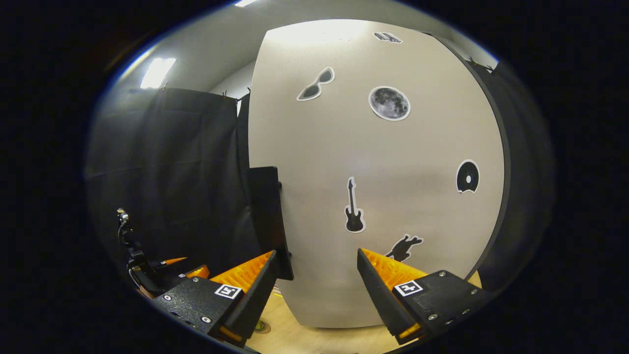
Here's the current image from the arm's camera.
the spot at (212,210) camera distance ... 33 inches
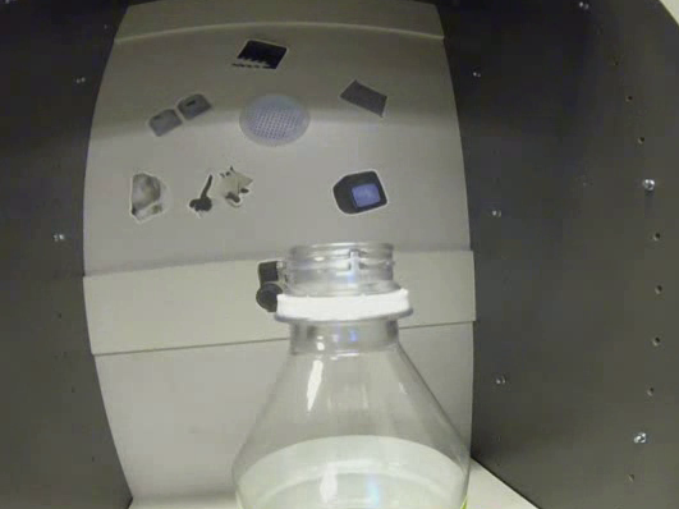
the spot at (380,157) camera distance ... 15 inches
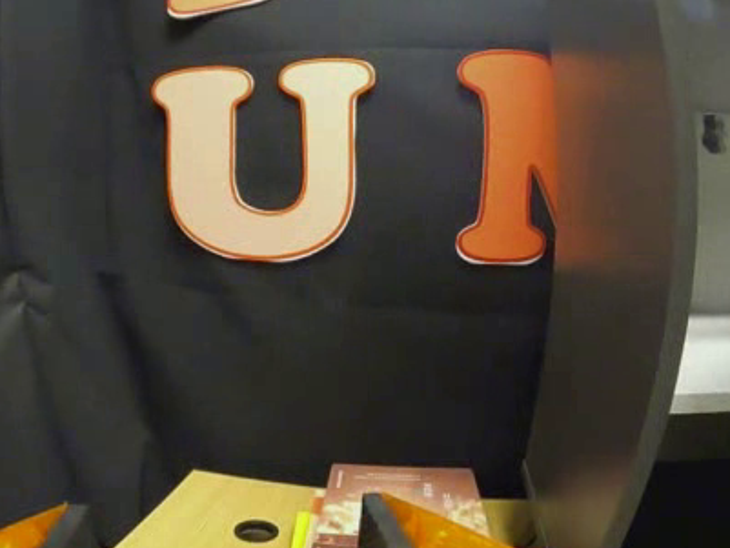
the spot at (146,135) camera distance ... 31 inches
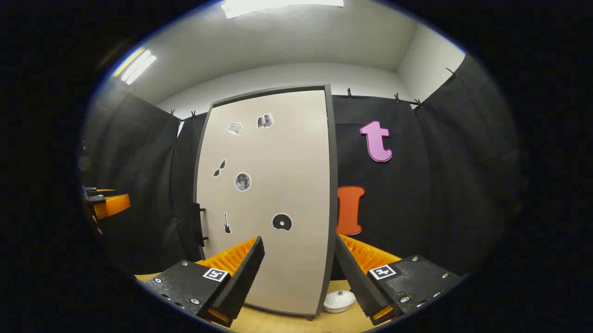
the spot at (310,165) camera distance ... 12 inches
